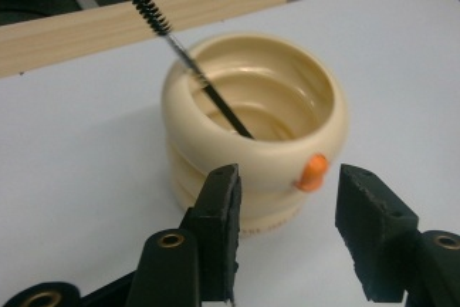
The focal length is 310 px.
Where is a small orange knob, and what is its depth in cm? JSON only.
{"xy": [313, 171], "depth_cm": 14.7}
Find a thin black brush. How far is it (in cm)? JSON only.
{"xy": [196, 67], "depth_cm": 16.0}
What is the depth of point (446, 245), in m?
0.068
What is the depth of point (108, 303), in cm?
6.4
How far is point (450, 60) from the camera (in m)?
0.392
